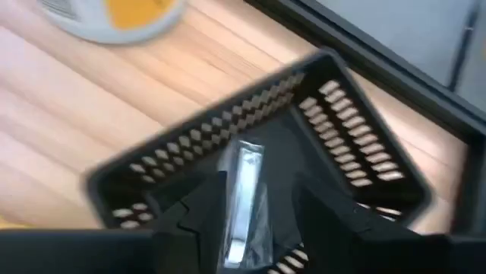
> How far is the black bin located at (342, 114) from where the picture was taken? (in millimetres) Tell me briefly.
Maybe 167 millimeters.
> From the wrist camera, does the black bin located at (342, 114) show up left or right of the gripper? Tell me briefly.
The answer is right.
